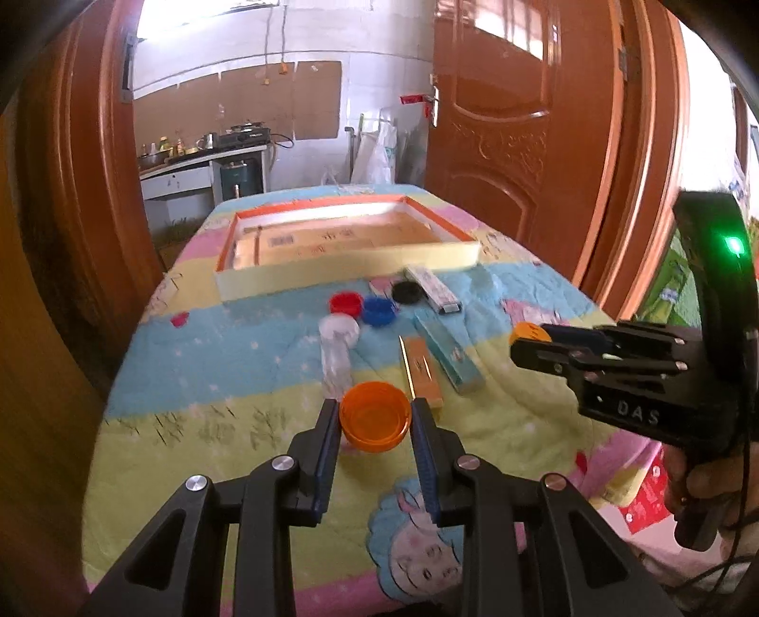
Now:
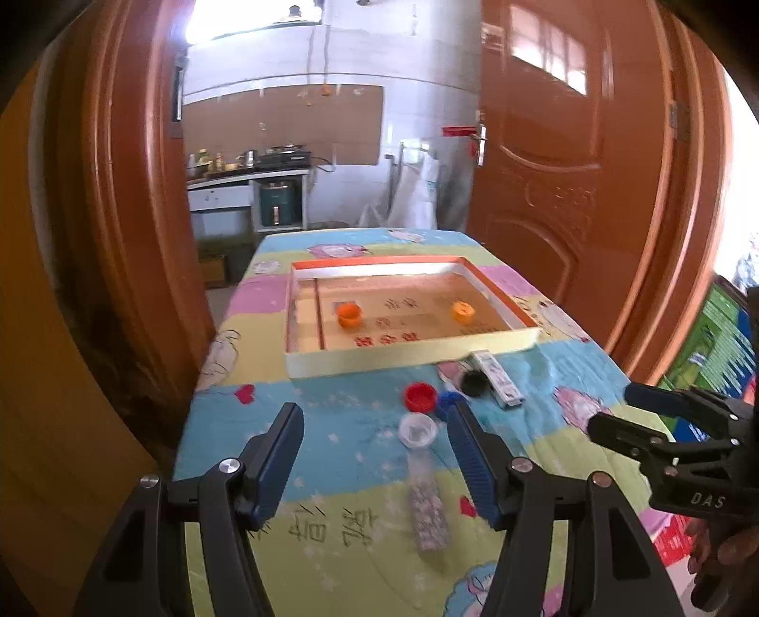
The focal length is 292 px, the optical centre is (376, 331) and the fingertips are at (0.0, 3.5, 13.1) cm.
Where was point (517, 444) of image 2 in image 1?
[454, 345]
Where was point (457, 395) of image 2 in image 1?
[386, 301]
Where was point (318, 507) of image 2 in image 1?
[229, 409]
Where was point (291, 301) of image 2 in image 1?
[231, 240]
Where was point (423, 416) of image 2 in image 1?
[346, 318]
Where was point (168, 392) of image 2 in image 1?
[113, 331]
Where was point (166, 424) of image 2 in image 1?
[109, 357]
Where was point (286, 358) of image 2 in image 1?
[217, 280]
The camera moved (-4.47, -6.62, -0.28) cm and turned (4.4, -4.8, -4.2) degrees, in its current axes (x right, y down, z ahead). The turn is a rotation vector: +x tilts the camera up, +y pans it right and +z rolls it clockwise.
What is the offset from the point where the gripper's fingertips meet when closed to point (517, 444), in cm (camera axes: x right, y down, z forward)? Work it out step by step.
In image 1: (454, 345)
Lens distortion: too large to triangulate
Estimated depth ≈ 22.3 cm
Right of the camera ≈ 12.5 cm
Down from the camera ≈ 10.0 cm
From the fingertips = (right, down, depth) - fingertips = (12.5, 10.0, 22.3) - (0.0, 3.5, 13.1) = (12.5, 6.5, 9.2) cm
If I closed now, would that point be between the fingertips? no
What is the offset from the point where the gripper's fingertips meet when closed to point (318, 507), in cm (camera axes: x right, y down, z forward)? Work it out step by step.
In image 1: (229, 409)
Lens distortion: too large to triangulate
Estimated depth ≈ 17.6 cm
Right of the camera ≈ -4.1 cm
Down from the camera ≈ 12.4 cm
From the fingertips = (right, down, depth) - fingertips = (-4.1, 12.4, 17.6) - (0.0, 3.5, 13.1) = (-4.1, 8.9, 4.5) cm
If I closed now, would that point be between the fingertips? no
